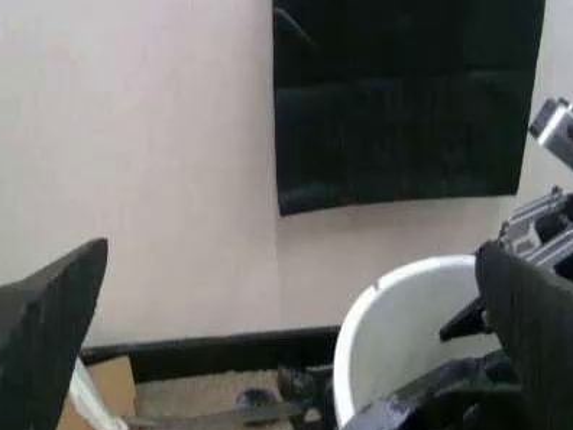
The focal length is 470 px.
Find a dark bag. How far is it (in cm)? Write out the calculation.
Pixel: (410, 6)
Endpoints: (274, 60), (536, 60)
Span in the image = 536 − 274 = 262 px
Actual span ≈ 30.8 cm
Distance from the camera = focal length × actual span / span in the image = 470 × 30.8 / 262 = 55.3 cm
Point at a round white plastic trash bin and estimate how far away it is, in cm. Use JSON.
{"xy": [388, 343], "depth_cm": 38.0}
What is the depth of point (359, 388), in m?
0.346
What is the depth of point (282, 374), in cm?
69.6
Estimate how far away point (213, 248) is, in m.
0.632
